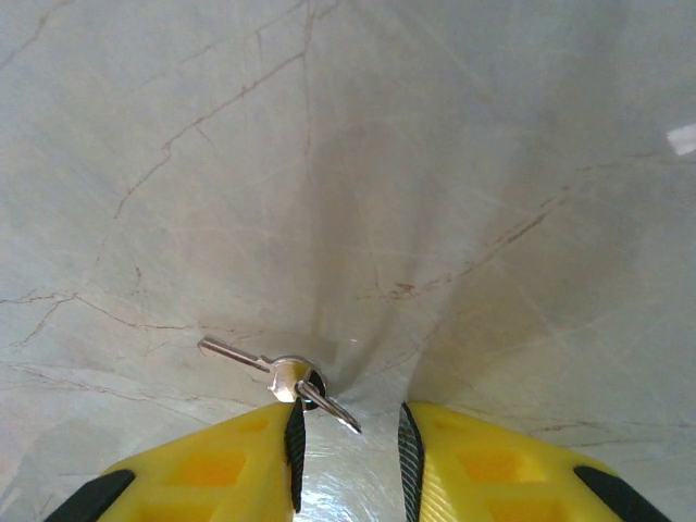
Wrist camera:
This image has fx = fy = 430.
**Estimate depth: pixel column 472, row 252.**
I'd estimate 0.066 m.

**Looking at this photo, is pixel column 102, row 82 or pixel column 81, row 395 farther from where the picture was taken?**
Pixel column 81, row 395 is deeper.

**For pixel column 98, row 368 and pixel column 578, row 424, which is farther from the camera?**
It would be pixel column 98, row 368.

